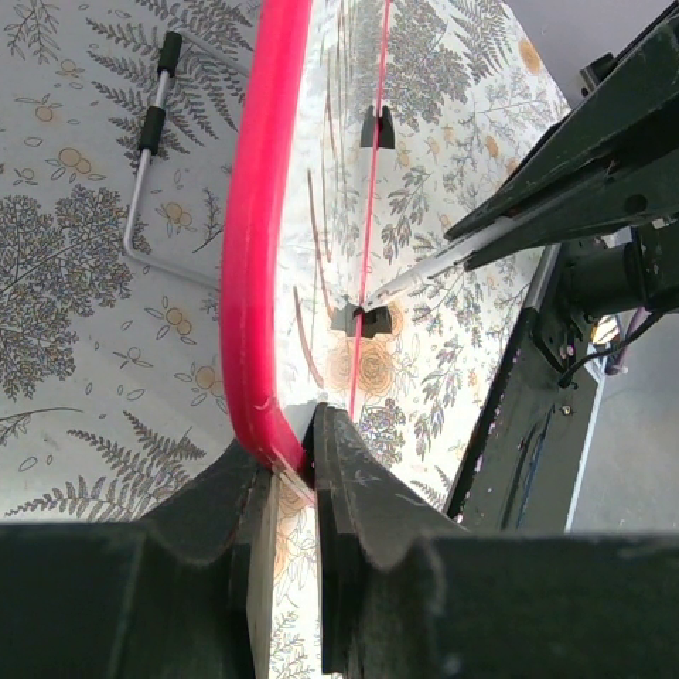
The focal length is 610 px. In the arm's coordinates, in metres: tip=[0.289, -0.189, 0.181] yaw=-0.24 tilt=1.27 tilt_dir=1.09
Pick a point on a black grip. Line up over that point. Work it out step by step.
Black grip: at (156, 116)
Going straight down, the gripper lands at: (79, 475)
Offset right in the picture ≈ 0.013 m
Offset up in the picture ≈ 0.195 m
Picture right, in the arm's axes = (cos(yaw), sin(yaw)) = (cos(-0.24), sin(-0.24)) = (0.971, -0.238)
Picture up, in the arm's axes = (-sin(yaw), cos(yaw)) = (0.238, 0.971)
Move = offset right × picture right + offset up × picture up = 0.013 × (0.971, -0.238) + 0.195 × (0.238, 0.971) = (0.059, 0.186) m
Goal = tip + move = (0.289, -0.189) + (0.059, 0.186) = (0.348, -0.003) m
Distance to move = √(0.059² + 0.186²) = 0.195 m
Already lined up (within 0.02 m)? 0.195 ≥ 0.02, so no
